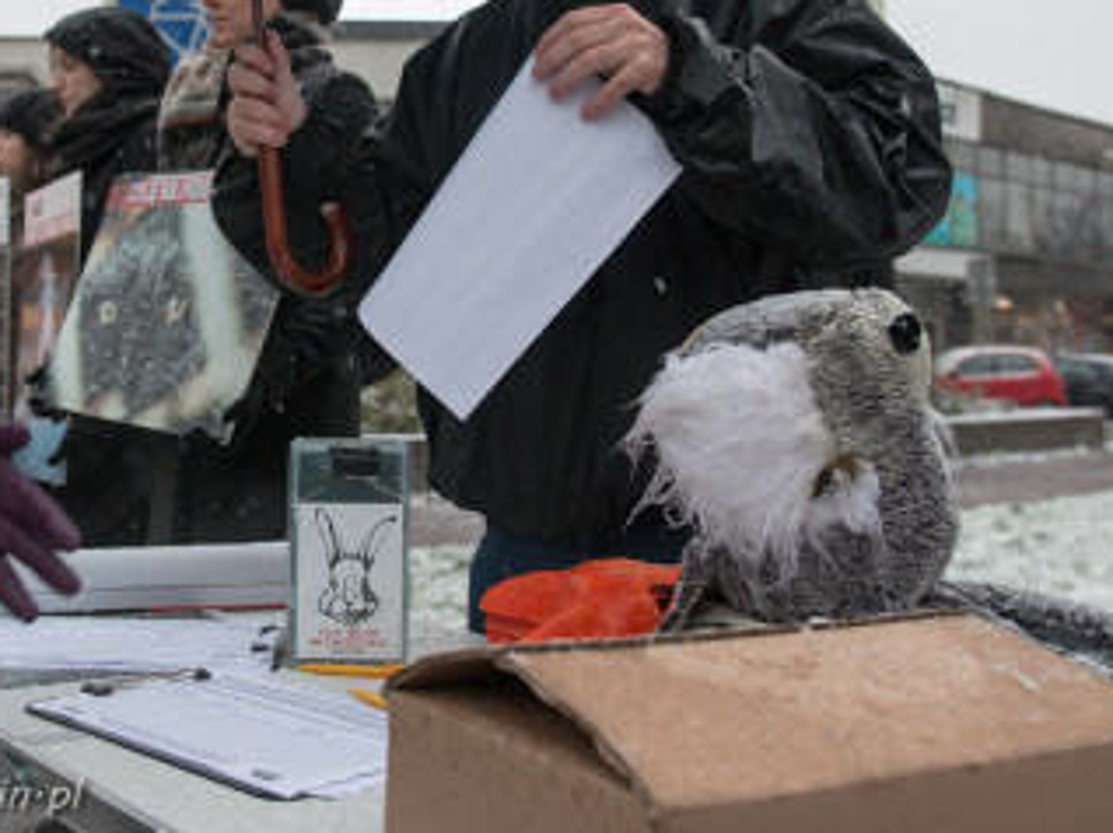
> Please tell me how long the donation box at <348, 551> is. Roughly is fine. Spell it out.
twenty-three centimetres
> Set the gripper width for the fur animal figure at <803, 460>: how wide is it? Roughly is fine. Spell it out.
twenty-seven centimetres
> Hey, how wide's the donation box at <348, 551>? Roughly is fine. Spell it out.
twelve centimetres
> Tell me how far into the scene the donation box at <348, 551> sits, measured from the camera. Roughly is fine. Spell it out.
two hundred eighteen centimetres
